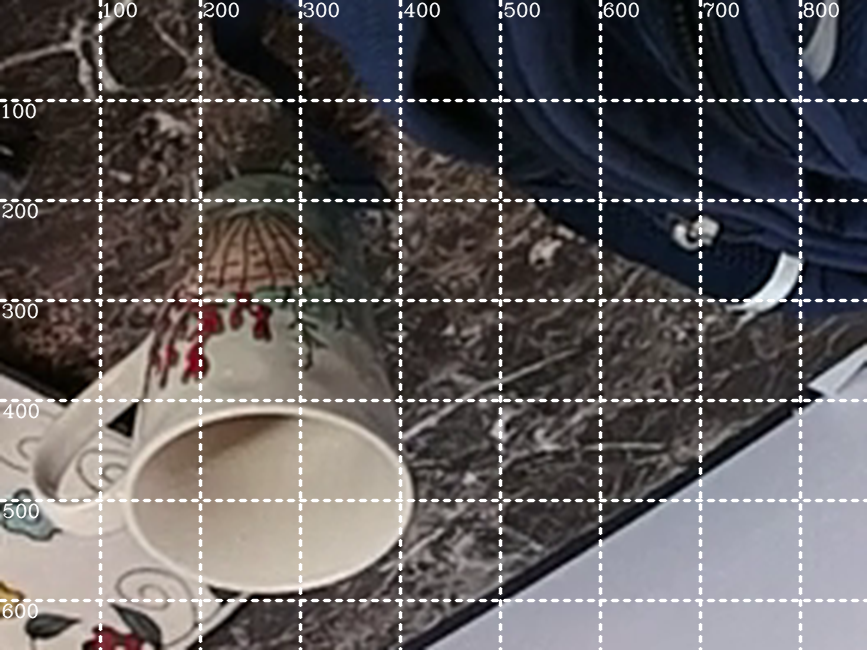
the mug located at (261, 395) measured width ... 10.5 centimeters.
